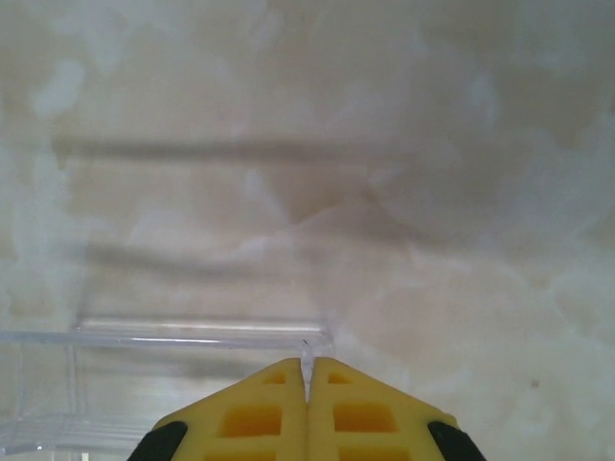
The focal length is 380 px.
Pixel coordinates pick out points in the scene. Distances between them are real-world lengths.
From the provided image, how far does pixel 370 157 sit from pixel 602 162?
3.15 inches

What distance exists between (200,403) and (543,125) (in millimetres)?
137

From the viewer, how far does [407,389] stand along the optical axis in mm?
144

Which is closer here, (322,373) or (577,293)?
(322,373)

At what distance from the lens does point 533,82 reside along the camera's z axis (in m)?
0.132

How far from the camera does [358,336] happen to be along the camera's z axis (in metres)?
0.144

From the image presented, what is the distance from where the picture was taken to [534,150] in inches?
5.24

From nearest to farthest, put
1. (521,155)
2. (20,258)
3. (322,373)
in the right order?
(322,373) < (521,155) < (20,258)

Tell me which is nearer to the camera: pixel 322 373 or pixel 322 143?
pixel 322 373

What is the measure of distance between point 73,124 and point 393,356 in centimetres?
15.2

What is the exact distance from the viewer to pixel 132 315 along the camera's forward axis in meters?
0.151

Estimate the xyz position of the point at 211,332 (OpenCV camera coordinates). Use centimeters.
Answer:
(-3.7, 4.0, 14.9)

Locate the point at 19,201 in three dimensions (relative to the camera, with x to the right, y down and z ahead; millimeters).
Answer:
(-116, -12, 152)

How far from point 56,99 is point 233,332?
113mm

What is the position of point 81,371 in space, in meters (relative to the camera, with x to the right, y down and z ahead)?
(-0.093, 0.058, 0.155)

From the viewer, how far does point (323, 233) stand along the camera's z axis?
14.2 cm

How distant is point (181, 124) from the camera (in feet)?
0.472

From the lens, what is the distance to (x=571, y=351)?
13.7cm

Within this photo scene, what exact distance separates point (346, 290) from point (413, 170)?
0.050 metres

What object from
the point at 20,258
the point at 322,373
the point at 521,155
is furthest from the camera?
the point at 20,258

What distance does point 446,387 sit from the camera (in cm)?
14.2

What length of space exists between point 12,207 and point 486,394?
199mm

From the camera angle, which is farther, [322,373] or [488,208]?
[488,208]
